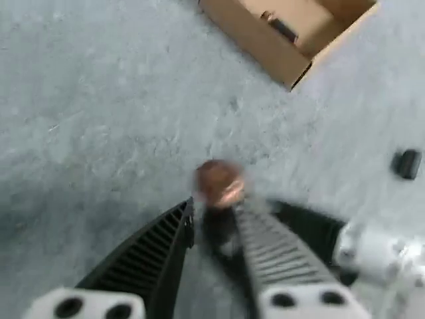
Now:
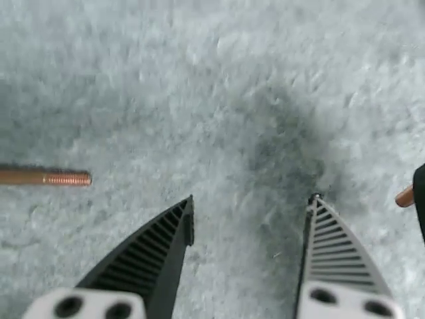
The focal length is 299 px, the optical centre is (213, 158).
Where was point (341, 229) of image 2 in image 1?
on the gripper
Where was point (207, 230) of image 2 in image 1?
hidden
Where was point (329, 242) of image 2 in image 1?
on the gripper
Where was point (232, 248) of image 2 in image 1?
hidden
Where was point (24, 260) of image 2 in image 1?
out of view
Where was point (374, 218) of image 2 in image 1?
hidden
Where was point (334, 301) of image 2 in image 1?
on the gripper
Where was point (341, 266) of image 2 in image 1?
on the gripper
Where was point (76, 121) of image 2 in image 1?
out of view
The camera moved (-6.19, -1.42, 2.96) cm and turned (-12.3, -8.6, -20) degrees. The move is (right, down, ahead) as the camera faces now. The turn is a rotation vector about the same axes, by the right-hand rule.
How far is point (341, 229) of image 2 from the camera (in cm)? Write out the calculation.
Same point in image 1: it moves with the camera, so can't triangulate
Depth by eye ≈ 10.1 cm
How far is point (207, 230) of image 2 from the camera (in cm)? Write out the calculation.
Same point in image 1: hidden, so can't triangulate
Depth by eye ≈ 23.2 cm
